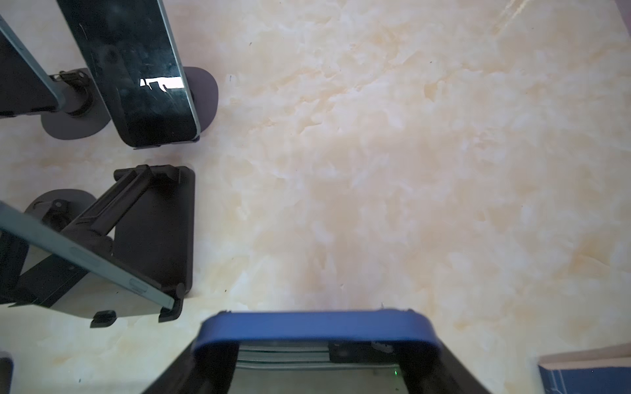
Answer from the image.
[request] What's the camera's distance to the tabletop at (x=409, y=170)? No need to be exact.
[reply] Around 9 inches.
[request] How far does the camera sit from the surface at (x=397, y=53)? No need to be exact.
[reply] 10 inches or so.
[request] What's the z-distance of the surface at (x=540, y=159) from the camera? No need to be exact.
[reply] It's roughly 9 inches from the lens.
[request] What's the camera depth reading for the surface at (x=142, y=30)? No need to be exact.
[reply] Roughly 7 inches.
